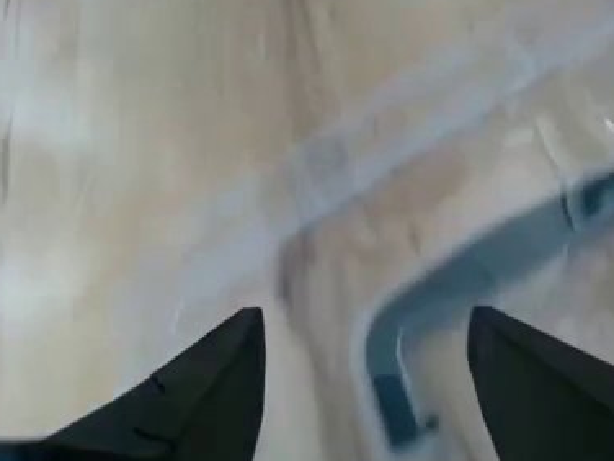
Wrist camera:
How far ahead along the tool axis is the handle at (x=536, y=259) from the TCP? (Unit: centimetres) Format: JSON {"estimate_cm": 4.2}
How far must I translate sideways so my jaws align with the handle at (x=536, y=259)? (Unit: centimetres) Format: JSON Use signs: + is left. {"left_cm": -5.0}
